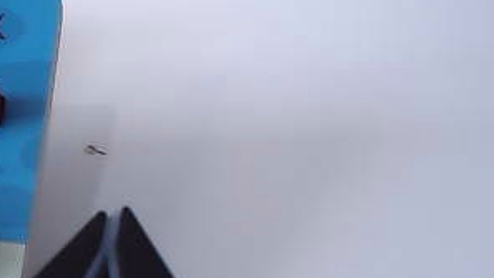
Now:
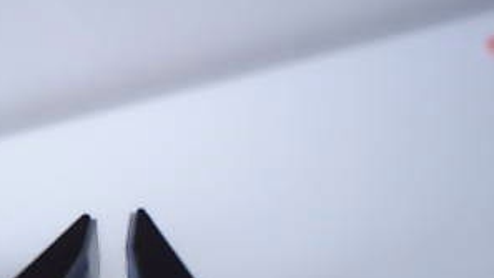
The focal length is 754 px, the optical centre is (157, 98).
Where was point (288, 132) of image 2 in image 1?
out of view
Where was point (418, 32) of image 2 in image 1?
out of view
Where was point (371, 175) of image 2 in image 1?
out of view
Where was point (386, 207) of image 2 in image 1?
[437, 20]
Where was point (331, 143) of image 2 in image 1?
out of view
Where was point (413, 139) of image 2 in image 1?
out of view
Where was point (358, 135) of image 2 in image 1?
out of view
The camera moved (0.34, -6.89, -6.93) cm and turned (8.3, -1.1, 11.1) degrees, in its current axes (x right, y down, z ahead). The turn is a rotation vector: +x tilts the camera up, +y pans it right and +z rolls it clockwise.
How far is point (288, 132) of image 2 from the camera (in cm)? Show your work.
In image 1: out of view, so can't triangulate
Depth ~ 49.7 cm
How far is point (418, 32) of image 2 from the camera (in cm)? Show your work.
In image 1: out of view, so can't triangulate
Depth ~ 57.3 cm
